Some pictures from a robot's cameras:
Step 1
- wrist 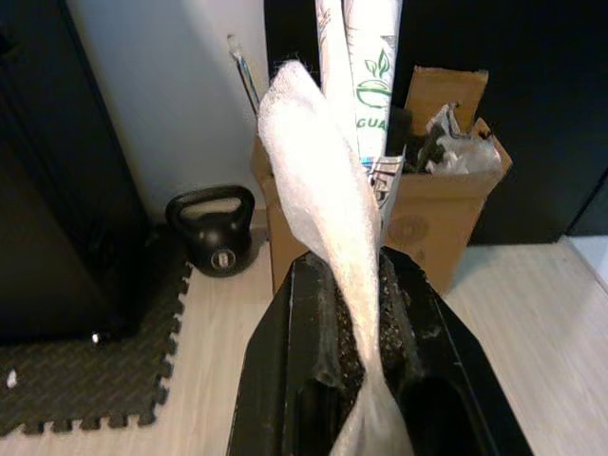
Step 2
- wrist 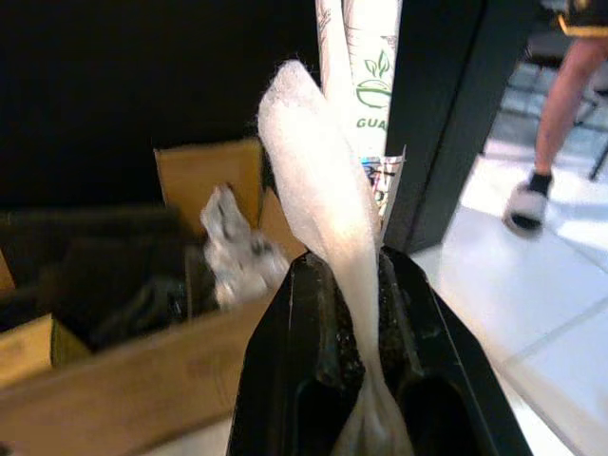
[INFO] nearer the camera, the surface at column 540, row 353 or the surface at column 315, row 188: The surface at column 315, row 188.
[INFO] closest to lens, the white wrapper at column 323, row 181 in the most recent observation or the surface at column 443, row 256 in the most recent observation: The white wrapper at column 323, row 181 in the most recent observation.
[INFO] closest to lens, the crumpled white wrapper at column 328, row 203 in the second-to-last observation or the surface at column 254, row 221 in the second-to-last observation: The crumpled white wrapper at column 328, row 203 in the second-to-last observation.
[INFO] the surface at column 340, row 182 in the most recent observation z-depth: 7.1 cm.
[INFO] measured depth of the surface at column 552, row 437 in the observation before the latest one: 70.9 cm.
